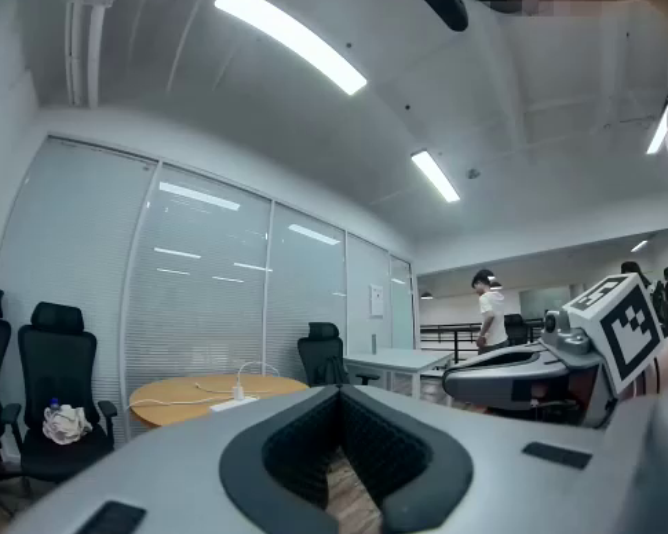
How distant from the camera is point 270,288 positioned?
1.859 m

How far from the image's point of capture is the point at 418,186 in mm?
3243

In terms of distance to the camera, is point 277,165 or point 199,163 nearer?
point 199,163

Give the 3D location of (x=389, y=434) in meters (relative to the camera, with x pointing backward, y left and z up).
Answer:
(-0.061, -0.020, -0.061)

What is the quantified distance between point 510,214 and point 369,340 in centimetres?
355.9

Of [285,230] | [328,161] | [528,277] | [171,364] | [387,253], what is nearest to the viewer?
[171,364]

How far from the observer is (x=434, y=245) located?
403.6 cm

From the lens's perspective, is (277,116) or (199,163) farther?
(277,116)

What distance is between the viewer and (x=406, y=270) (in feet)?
13.104

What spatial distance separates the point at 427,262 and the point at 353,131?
110.23 inches

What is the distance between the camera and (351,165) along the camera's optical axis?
311.2cm

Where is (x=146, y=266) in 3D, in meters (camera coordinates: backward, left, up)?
(-1.188, 1.328, 0.031)

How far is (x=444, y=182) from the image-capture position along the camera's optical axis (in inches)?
94.94

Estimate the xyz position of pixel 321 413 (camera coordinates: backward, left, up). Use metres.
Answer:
(-0.081, 0.006, -0.066)

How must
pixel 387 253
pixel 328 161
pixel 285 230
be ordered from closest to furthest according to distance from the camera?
1. pixel 285 230
2. pixel 328 161
3. pixel 387 253

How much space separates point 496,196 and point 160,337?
16.830 ft

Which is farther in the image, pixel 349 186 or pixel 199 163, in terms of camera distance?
pixel 349 186

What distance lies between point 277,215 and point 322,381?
5.430 feet

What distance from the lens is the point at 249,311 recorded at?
1675 mm

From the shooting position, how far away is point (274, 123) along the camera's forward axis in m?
2.333

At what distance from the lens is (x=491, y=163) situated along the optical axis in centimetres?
271.3

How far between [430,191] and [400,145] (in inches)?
41.99

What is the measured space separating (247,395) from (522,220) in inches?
186.53
